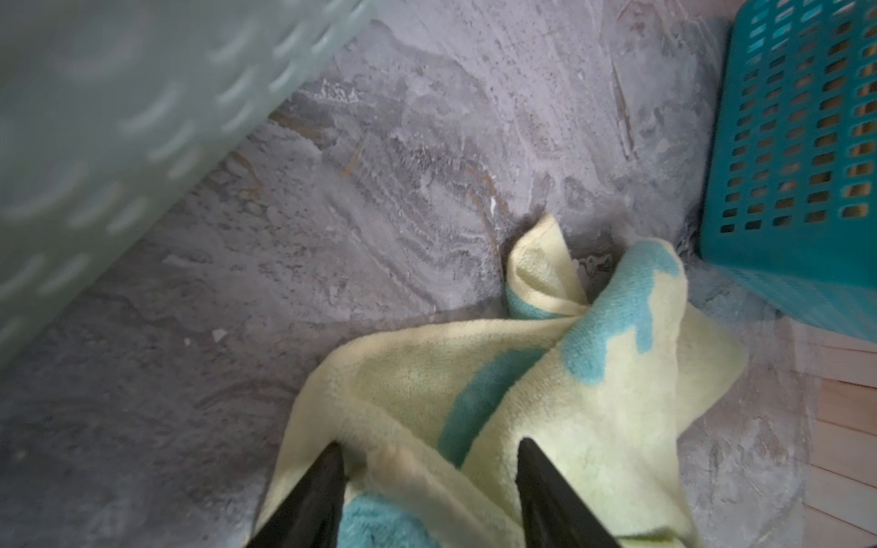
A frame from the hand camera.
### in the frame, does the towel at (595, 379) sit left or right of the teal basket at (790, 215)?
Left.

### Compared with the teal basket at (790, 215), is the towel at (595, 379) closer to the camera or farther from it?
Closer.

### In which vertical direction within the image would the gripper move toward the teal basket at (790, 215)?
Up.

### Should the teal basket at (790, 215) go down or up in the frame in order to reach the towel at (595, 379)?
Down.

